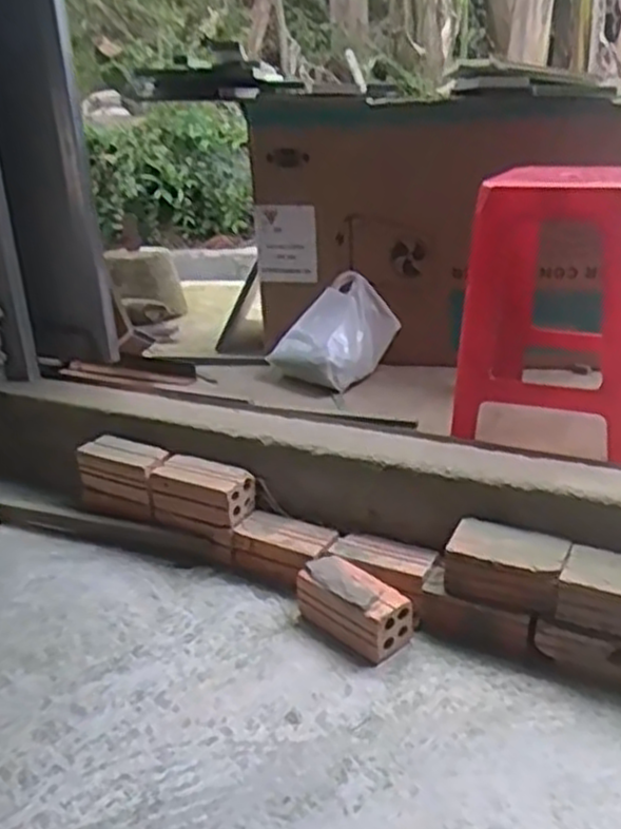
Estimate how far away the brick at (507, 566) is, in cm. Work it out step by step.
Opposite edges: (444, 553), (557, 579)
Actual size ~ 17.2 cm
Size in pixels = sqrt((557 - 444)**2 + (579 - 553)**2) = 116 px
Focal length ~ 810 px
Distance = focal length * actual size / size in pixels = 810 * 17.2 / 116 = 120.1 cm
